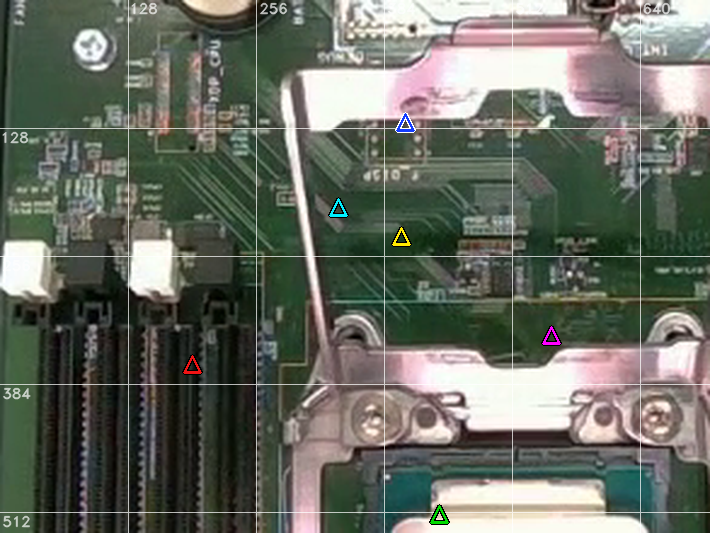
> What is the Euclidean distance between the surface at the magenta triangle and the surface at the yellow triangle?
My estimate is 1.2 inches.
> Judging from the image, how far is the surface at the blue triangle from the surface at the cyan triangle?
Roughly 0.8 inches in a straight line.
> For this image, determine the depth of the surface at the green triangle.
The camera is 6.2 inches from the surface at the green triangle.
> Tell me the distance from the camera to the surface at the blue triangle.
The surface at the blue triangle sits about 6.6 inches away.
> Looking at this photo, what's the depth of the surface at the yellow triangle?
Around 6.6 inches.
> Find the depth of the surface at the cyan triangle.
It's roughly 6.7 inches from the lens.
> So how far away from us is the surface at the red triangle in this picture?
Somewhere near 6.6 inches.
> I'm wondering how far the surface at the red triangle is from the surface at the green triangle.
It comes to 1.9 inches.
